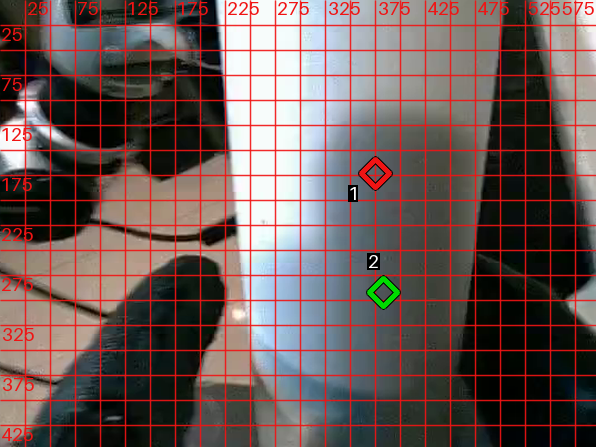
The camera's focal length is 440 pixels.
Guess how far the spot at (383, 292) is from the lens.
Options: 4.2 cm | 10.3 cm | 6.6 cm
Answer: 6.6 cm
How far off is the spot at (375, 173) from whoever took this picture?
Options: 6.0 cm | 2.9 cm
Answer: 6.0 cm
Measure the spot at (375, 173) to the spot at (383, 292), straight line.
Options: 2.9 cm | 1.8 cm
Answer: 1.8 cm
